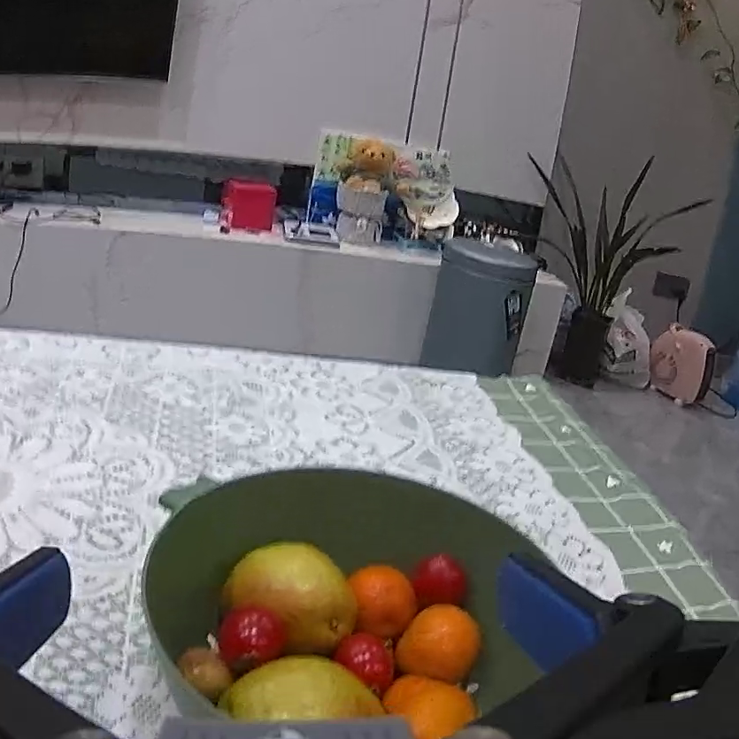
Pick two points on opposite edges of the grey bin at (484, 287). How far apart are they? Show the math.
Physical span: about 23.5 cm
Opposite edges: (434, 299), (524, 318)
Apparent span = sqrt((524 - 434)^2 + (318 - 299)^2) = 92 px
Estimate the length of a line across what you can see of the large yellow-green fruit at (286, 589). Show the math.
Physical span: about 6.5 cm
Opposite edges: (240, 559), (350, 632)
Apparent span = sqrt((350 - 240)^2 + (632 - 559)^2) = 132 px
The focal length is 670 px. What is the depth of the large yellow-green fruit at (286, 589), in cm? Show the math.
Distance from the camera = focal length * physical span / apparent span = 670 * 6.5 / 132 = 33.0 cm
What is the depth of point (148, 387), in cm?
60.3
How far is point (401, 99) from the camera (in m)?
1.786
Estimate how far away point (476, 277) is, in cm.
153.7
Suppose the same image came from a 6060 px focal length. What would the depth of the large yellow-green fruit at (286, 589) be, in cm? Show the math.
Distance from the camera = focal length * physical span / apparent span = 6060 * 6.5 / 132 = 298.4 cm
